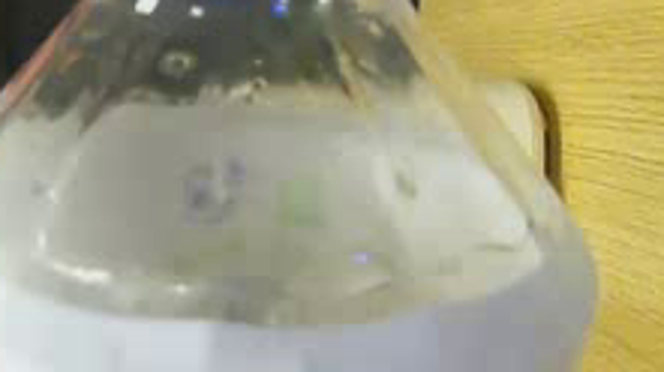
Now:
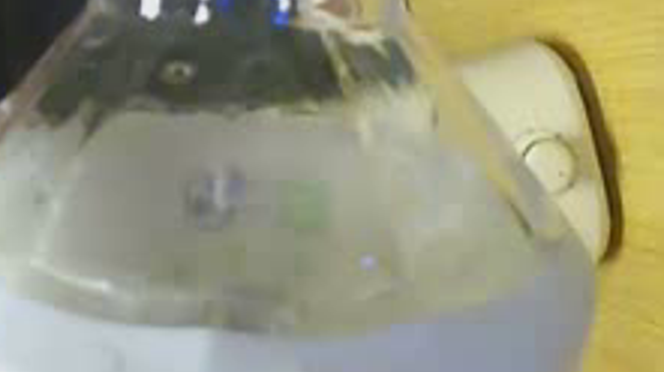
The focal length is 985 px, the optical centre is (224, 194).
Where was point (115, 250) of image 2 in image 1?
moved
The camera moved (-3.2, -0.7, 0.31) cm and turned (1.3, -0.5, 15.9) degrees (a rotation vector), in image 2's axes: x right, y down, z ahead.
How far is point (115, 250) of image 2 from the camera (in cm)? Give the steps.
Match in image 1: it moved, so can't triangulate
Estimated depth ≈ 7.4 cm
